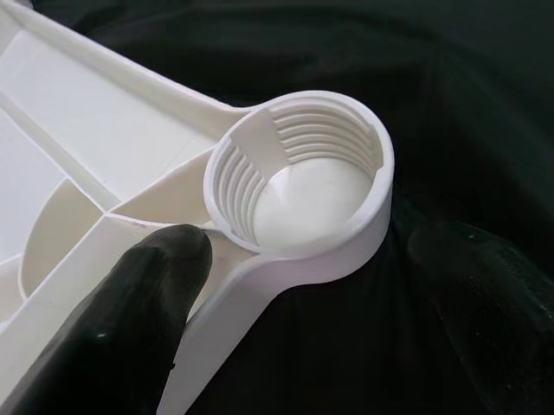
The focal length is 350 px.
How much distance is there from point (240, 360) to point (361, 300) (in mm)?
50

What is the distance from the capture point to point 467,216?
126 millimetres

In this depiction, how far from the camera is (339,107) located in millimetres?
128

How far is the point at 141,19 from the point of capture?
9.38 inches

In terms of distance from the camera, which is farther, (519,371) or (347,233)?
(347,233)

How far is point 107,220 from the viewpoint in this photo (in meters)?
0.136

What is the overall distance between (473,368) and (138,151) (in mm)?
173

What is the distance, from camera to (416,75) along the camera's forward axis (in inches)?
6.06

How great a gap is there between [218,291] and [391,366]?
64mm

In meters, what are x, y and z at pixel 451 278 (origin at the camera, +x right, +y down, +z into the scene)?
(0.038, 0.016, 0.078)

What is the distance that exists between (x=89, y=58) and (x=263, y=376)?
22.6cm

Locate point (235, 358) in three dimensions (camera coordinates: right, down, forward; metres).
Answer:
(-0.018, 0.056, 0.130)

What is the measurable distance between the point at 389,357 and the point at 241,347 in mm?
53

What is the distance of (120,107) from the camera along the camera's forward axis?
0.670 feet

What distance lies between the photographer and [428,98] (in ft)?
0.485

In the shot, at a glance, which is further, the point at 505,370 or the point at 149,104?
the point at 149,104

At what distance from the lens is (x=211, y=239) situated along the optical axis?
0.117 m

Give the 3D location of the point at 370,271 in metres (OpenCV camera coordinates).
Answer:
(0.033, 0.024, 0.131)

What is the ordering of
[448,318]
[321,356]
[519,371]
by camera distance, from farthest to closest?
[321,356] → [448,318] → [519,371]

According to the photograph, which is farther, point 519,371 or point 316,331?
point 316,331

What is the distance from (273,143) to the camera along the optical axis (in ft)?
0.474

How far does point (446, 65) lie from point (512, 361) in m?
0.131

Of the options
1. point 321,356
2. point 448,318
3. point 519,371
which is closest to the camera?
point 519,371
